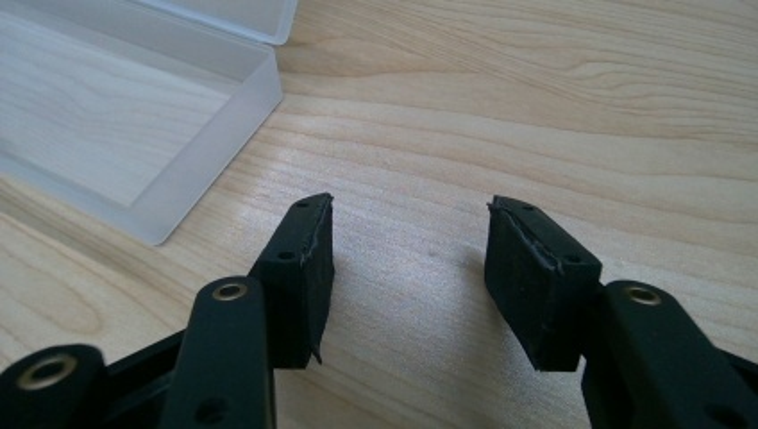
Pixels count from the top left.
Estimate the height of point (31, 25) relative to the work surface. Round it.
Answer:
0 inches.
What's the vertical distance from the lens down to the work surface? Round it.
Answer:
4 inches.
